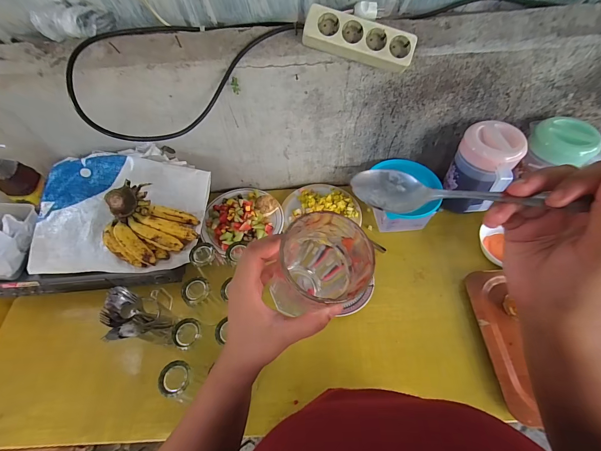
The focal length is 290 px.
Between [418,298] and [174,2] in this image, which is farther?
[418,298]

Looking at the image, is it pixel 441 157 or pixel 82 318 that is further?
pixel 441 157

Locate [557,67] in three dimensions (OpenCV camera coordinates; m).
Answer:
(0.539, -0.332, 0.616)

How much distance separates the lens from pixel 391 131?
73.4 cm

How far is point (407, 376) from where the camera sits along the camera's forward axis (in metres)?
0.604

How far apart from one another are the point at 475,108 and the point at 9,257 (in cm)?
110.9

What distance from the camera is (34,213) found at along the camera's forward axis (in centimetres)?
67.6

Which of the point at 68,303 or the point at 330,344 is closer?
the point at 330,344

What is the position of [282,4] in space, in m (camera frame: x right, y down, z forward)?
(-0.035, -0.434, 0.578)

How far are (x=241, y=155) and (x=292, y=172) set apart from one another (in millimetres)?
155

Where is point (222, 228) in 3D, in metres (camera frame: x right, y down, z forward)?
(-0.203, 0.008, 0.766)

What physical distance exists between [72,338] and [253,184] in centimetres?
57.2

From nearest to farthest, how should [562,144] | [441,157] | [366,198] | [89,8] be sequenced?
[366,198], [89,8], [562,144], [441,157]

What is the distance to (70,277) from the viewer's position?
66.3 centimetres

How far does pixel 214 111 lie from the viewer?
2.141ft

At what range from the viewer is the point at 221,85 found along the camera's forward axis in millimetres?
576

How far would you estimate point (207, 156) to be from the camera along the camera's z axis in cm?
76.7

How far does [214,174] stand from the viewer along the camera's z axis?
811 millimetres

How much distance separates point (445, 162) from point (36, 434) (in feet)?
3.640

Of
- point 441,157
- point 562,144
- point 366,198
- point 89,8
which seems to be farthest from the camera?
point 441,157

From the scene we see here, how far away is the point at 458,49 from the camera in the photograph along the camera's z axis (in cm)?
56.8

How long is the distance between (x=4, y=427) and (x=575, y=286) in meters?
0.922

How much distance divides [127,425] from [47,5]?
79.9cm
